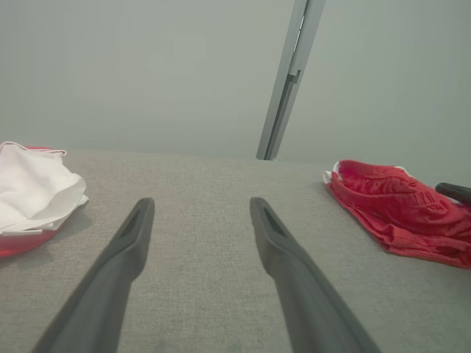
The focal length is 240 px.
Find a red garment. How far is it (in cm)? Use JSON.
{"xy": [407, 210], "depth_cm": 25.0}
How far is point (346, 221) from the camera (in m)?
0.29
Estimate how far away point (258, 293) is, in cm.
19.4
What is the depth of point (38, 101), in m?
0.61
